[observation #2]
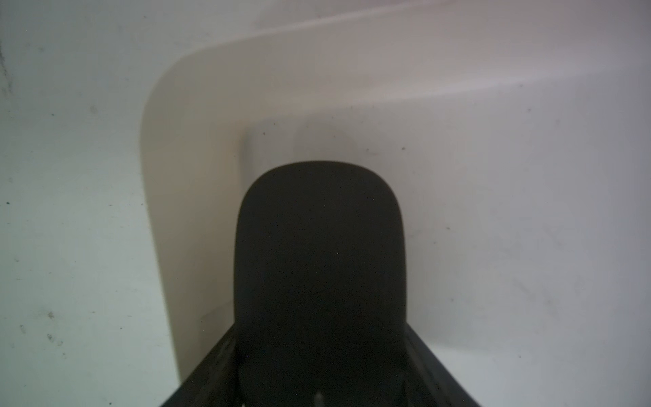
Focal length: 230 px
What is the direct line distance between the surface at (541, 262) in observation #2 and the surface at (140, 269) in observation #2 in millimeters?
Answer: approximately 189 mm
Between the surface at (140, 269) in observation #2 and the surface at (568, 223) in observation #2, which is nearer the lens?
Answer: the surface at (568, 223) in observation #2
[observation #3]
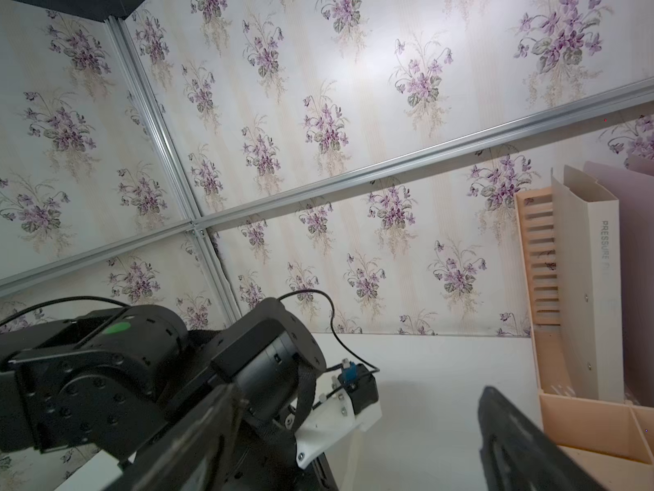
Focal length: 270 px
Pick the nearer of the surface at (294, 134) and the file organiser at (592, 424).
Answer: the file organiser at (592, 424)
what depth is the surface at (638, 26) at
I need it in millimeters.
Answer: approximately 362 mm
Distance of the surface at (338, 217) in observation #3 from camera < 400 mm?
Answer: no
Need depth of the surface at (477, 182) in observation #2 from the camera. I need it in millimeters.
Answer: approximately 89 mm
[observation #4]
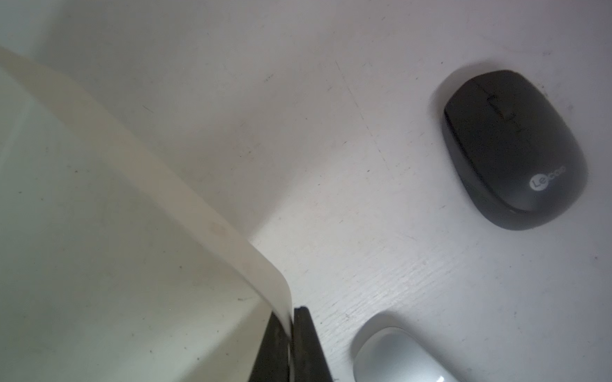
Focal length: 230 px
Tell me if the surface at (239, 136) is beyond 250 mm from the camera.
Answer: no
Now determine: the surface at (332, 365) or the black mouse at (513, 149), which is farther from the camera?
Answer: the surface at (332, 365)
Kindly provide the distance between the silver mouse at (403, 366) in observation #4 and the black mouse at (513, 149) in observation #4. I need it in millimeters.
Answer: approximately 160 mm
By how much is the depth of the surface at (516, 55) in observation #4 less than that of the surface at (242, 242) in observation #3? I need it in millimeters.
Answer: 762 mm
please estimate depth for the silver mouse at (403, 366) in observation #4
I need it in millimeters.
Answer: approximately 184 mm
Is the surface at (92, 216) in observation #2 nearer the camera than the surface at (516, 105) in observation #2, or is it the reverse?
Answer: the surface at (516, 105) in observation #2
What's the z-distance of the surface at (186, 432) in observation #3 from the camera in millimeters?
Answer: approximately 76 mm
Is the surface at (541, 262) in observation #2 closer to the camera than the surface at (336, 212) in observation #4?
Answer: yes
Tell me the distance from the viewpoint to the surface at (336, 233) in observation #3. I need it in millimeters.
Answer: approximately 739 mm
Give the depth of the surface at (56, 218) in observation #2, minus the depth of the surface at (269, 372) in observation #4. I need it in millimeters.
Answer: 66 mm
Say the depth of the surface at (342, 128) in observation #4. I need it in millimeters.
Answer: approximately 171 mm
